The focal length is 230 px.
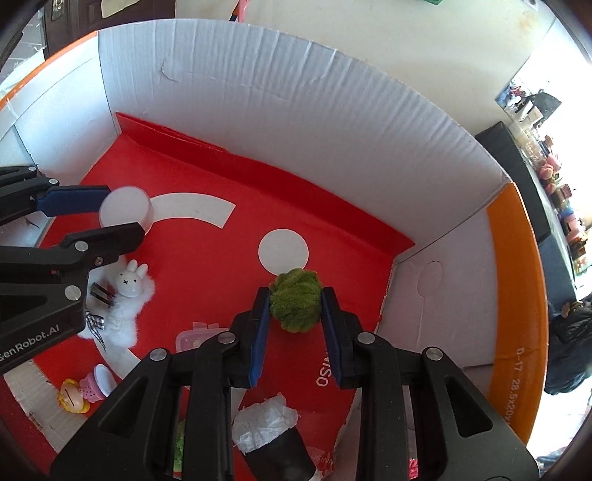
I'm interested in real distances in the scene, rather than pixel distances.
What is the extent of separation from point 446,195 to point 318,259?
0.296 feet

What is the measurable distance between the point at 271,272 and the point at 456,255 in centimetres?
12.1

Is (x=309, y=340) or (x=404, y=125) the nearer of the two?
(x=404, y=125)

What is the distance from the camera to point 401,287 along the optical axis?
0.157m

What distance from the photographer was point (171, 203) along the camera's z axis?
0.457ft

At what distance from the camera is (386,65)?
2.352ft

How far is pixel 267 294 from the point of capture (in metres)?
0.105

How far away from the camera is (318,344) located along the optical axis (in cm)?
13.1

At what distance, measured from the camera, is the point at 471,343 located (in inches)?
3.35

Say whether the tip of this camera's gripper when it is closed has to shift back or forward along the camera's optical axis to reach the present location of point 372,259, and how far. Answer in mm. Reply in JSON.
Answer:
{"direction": "forward", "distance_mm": 29}

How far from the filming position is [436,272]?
13.9cm

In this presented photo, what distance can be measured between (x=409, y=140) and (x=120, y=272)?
0.172 metres

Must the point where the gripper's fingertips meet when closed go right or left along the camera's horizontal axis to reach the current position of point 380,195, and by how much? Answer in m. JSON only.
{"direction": "right", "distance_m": 0.045}

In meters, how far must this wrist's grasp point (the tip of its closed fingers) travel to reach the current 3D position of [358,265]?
0.054

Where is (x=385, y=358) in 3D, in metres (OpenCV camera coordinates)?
(0.029, 0.038, 0.062)

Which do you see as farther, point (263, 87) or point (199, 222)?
point (199, 222)

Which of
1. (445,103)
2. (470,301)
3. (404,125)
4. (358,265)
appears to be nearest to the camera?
(404,125)

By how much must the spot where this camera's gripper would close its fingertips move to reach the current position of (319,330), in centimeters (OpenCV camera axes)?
(1.4, 2.1, 0.5)

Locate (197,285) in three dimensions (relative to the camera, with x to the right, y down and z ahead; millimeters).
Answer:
(-57, 28, 125)

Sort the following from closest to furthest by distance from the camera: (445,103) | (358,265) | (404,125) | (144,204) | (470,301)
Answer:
(404,125)
(470,301)
(144,204)
(358,265)
(445,103)

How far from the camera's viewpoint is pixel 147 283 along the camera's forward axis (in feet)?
0.376

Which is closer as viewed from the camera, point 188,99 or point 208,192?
point 188,99

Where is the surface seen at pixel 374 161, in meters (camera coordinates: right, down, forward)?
(0.038, -0.037, 0.100)

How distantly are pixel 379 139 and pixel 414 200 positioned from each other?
0.128 feet

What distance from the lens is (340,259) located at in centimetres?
15.4

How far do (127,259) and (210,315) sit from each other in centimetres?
6.6

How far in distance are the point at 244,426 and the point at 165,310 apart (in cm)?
8.1
